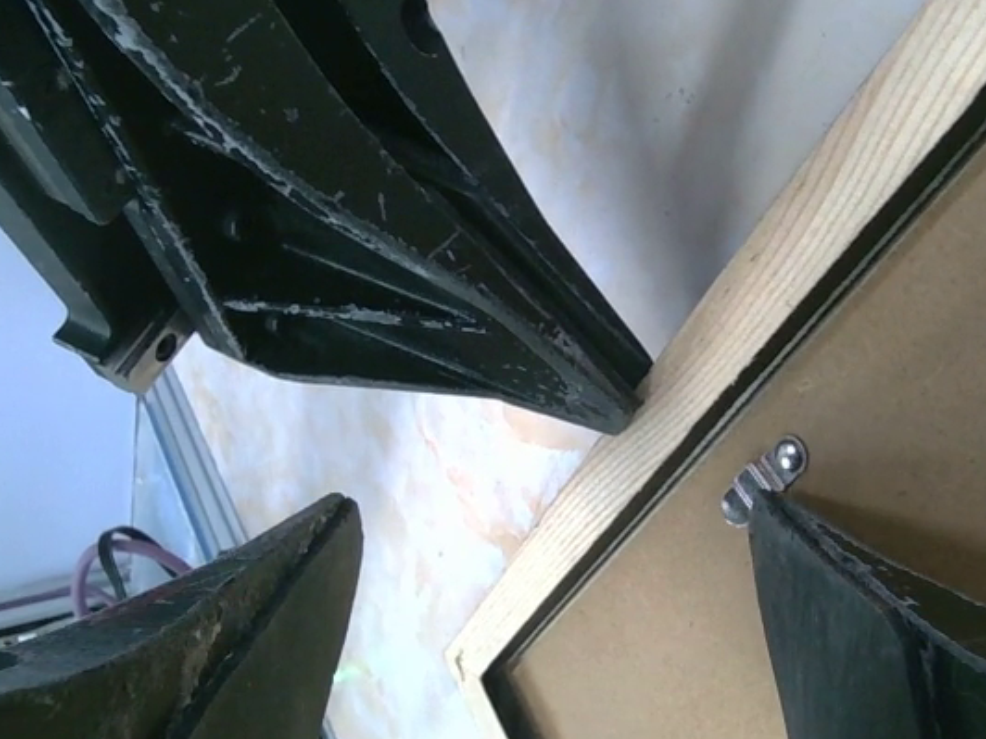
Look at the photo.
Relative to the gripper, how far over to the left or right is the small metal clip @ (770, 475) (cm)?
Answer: right by 4.0
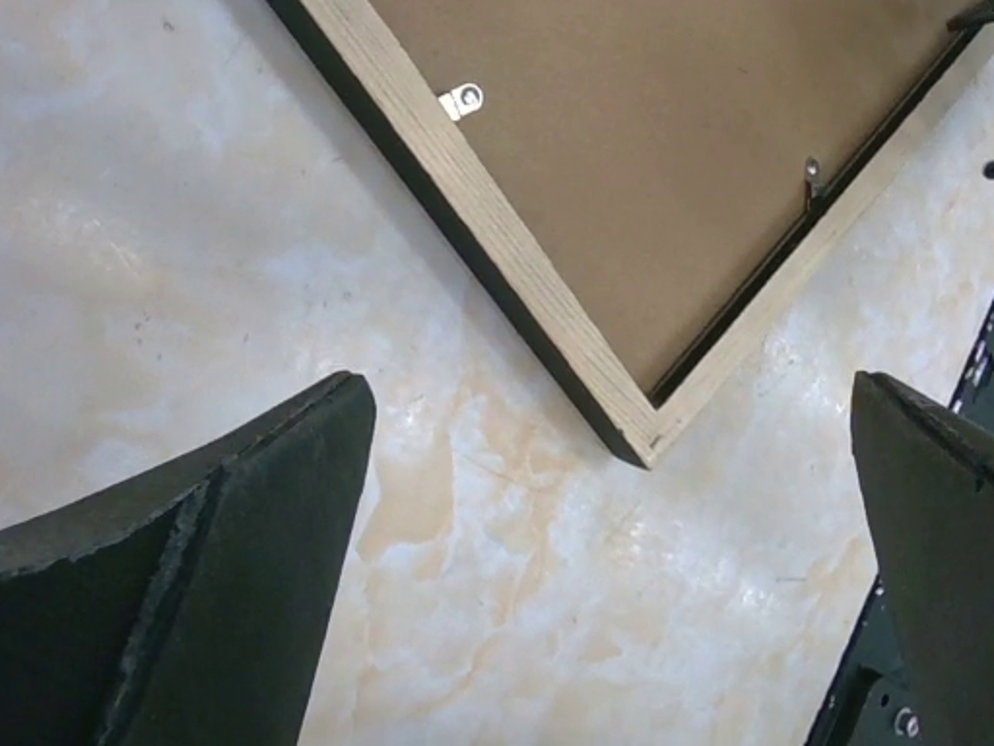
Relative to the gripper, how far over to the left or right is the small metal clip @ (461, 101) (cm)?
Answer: left by 4.2
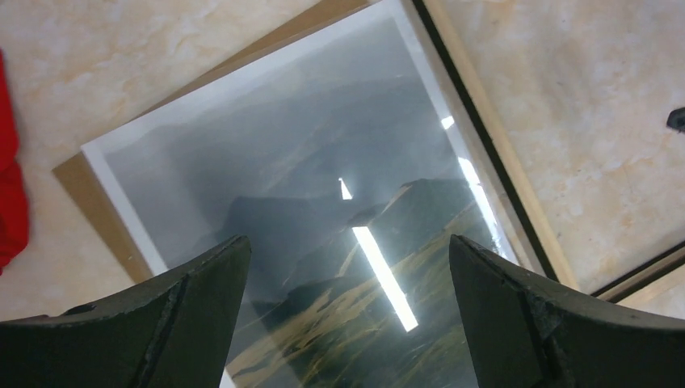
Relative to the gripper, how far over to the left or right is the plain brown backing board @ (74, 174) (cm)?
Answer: left by 23.2
